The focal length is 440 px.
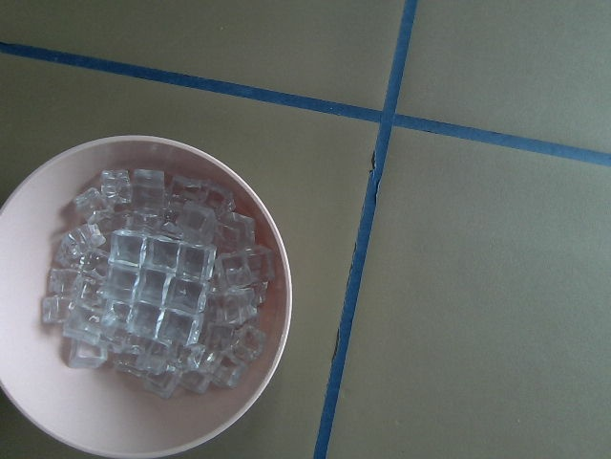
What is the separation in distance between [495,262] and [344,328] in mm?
135

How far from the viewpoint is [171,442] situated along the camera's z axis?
0.940 ft

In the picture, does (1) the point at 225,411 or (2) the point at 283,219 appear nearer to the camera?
(1) the point at 225,411

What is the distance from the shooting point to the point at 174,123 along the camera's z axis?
1.225 feet

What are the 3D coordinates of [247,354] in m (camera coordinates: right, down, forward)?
(-0.042, 0.091, 0.318)

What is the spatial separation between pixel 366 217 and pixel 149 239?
17.0cm

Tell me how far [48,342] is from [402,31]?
367 mm

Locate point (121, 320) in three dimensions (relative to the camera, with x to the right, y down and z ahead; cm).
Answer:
(-13.5, 6.8, 32.2)

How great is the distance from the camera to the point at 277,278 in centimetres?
31.5

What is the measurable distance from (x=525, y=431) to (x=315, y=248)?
0.742 ft

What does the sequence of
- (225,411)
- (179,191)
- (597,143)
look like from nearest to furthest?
(225,411) → (179,191) → (597,143)

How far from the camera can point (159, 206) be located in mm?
321

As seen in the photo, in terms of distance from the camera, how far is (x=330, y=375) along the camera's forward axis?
364 millimetres

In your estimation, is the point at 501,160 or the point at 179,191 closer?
the point at 179,191

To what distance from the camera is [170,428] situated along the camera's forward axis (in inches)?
11.90

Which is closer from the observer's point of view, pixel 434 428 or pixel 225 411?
pixel 225 411

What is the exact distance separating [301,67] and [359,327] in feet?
0.727

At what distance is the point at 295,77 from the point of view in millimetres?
370

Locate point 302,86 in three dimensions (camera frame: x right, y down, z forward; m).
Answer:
(-0.004, -0.118, 0.370)

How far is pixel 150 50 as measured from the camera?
37.6 centimetres

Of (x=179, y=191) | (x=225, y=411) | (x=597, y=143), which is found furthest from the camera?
(x=597, y=143)

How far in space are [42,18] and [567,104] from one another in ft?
1.476

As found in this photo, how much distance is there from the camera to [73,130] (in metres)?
0.377
